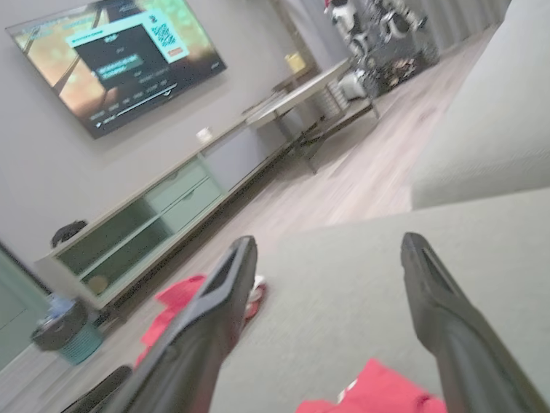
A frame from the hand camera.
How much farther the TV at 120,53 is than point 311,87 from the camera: 0.35m.
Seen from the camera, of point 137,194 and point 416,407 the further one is point 137,194.
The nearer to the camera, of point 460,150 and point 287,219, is point 460,150.
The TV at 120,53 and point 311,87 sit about 1.30m from each other.
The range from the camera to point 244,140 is 2.66m.
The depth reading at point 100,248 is 2.17m.
